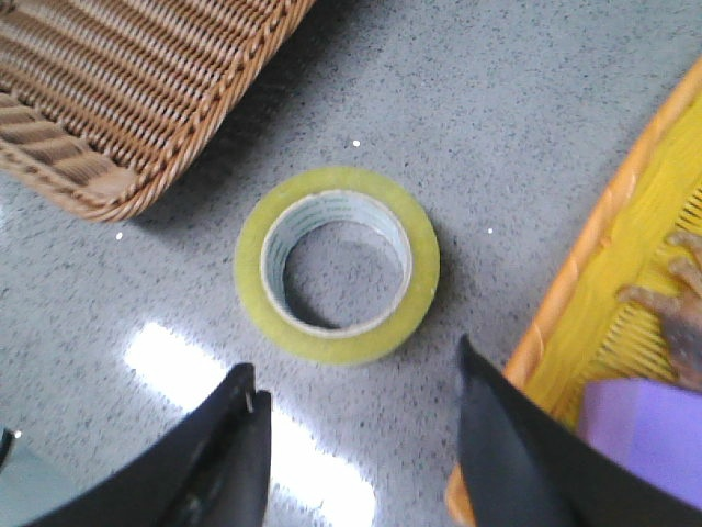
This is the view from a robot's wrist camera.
1. Of the left or right border of the picture, which does the yellow basket at column 652, row 198 sit nearer to?
Options: left | right
right
2. If the image were flipped top to bottom before planning, on which side, right or left, would the yellow basket at column 652, row 198 appear?
Options: left | right
right
